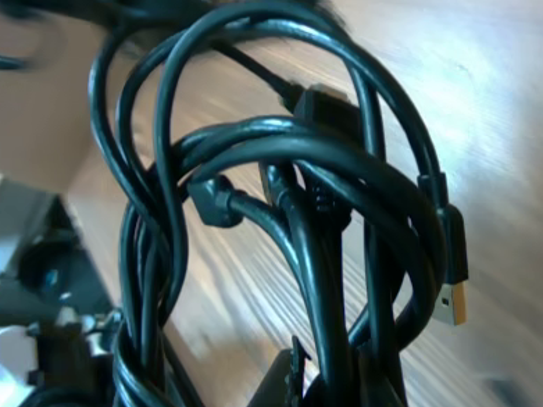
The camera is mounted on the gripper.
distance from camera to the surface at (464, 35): 36.1 cm
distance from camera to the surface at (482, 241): 30.9 cm
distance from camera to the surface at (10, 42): 79.2 cm
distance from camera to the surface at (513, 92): 31.7 cm
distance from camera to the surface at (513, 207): 29.8 cm
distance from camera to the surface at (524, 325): 27.5 cm
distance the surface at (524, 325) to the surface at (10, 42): 85.3 cm
